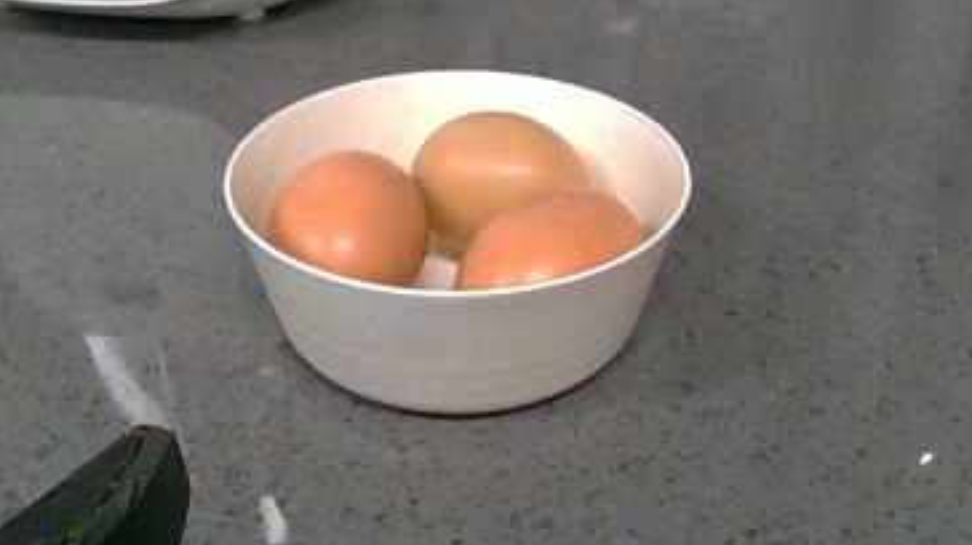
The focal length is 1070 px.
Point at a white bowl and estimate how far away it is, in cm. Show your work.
Position in the image: (423, 348)
Edges: (247, 241), (668, 241)
Size in the image = 668 - 247 = 421 px
True size ≈ 9.7 cm
Depth = focal length × true size / size in the image = 1070 × 9.7 / 421 = 24.7 cm
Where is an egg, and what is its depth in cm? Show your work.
Position in the image: (353, 215)
Edges: (284, 190), (428, 238)
Size in the image = √((428 - 284)² + (238 - 190)²) = 152 px
True size ≈ 3.9 cm
Depth = focal length × true size / size in the image = 1070 × 3.9 / 152 = 27.5 cm
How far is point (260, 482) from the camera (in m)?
0.243
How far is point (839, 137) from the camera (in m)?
0.404
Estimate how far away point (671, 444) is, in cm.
25.6
